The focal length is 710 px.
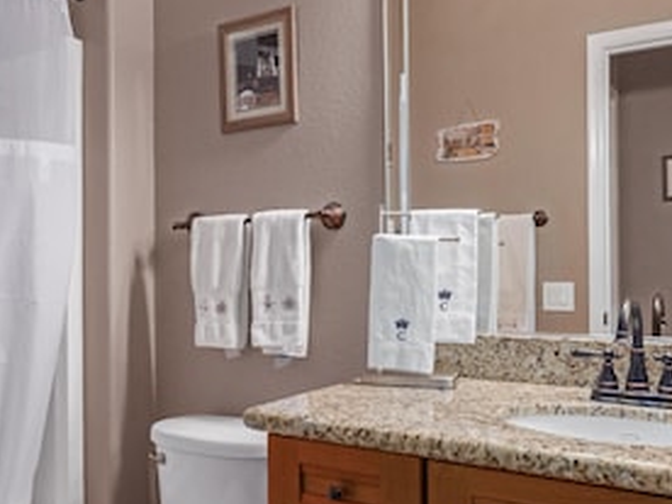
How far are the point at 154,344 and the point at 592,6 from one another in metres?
1.43

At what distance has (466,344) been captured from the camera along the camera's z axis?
1.60 meters

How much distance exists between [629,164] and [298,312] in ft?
2.63

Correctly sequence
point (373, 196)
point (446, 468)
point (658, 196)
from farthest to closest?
point (373, 196) → point (658, 196) → point (446, 468)

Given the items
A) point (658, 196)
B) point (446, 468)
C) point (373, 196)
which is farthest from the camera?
point (373, 196)

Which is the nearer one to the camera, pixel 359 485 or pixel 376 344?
pixel 359 485

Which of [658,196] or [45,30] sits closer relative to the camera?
[658,196]

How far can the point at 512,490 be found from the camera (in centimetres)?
100

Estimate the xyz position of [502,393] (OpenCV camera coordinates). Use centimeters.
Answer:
(33, 29, 146)

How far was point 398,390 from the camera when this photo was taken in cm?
148

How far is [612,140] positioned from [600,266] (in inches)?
10.0

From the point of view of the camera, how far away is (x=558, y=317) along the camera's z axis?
5.06 ft

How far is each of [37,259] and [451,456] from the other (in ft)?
4.16

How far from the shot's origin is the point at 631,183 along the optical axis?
4.83 ft

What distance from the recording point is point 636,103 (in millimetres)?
1471

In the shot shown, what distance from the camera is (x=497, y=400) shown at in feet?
4.54

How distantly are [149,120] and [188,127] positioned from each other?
147mm

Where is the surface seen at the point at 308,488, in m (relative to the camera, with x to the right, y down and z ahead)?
(-0.05, 0.39, 1.17)

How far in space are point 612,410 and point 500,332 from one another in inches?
12.6

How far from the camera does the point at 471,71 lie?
1.65m

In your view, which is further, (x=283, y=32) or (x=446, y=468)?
(x=283, y=32)

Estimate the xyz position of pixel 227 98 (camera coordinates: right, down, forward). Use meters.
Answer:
(-0.31, -0.42, 1.96)

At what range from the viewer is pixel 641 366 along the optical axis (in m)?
1.38
